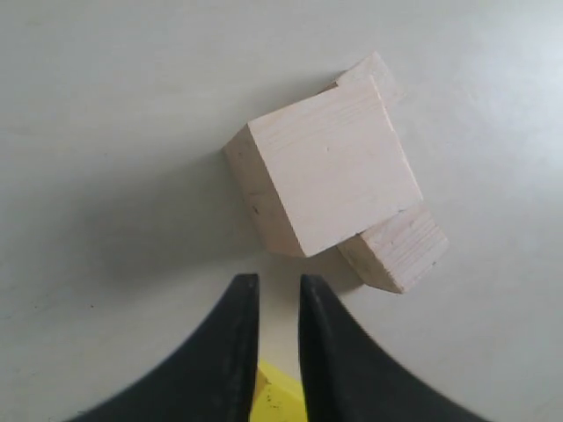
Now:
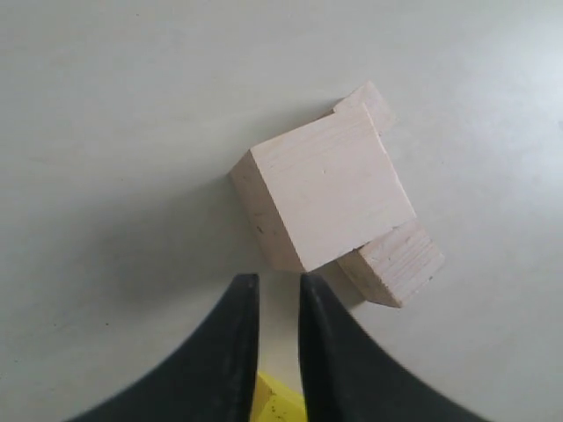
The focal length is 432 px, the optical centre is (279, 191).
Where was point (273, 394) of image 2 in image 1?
[268, 383]
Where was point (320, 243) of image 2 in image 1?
[321, 227]
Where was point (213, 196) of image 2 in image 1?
[206, 174]
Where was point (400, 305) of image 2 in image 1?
[402, 291]
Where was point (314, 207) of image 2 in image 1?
[316, 188]
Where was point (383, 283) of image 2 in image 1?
[386, 268]
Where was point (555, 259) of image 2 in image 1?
[558, 244]
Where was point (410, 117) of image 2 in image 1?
[415, 93]
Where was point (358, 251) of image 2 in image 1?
[360, 234]
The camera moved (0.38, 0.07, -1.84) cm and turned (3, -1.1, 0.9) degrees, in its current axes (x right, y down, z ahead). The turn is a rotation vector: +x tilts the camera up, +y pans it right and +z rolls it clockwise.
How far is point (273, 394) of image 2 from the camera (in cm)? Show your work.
Match in image 1: (268, 383)
Lens distortion: small
Without the rotation = (268, 383) rotated by (-3, 1.1, -0.9) degrees = (279, 411)
Parallax in y = 411 − 394 = 17 px
Pixels from centre = 411 − 191 = 220 px
Depth = (focal length × move down − pixels from centre × move ahead) / parallax = (432 × 0.07 − 220 × (-1.84)) / 17 = (30.24 − (-404.8)) / 17 = 435.04 / 17 = 25.6 cm
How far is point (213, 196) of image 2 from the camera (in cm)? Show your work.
Match in image 1: (206, 174)
Lens distortion: small
Without the rotation = (206, 174) rotated by (-3, 1.1, -0.9) degrees = (214, 198)
Parallax in y = 198 − 196 = 2 px, too small to triangulate
Depth ≈ 31.1 cm
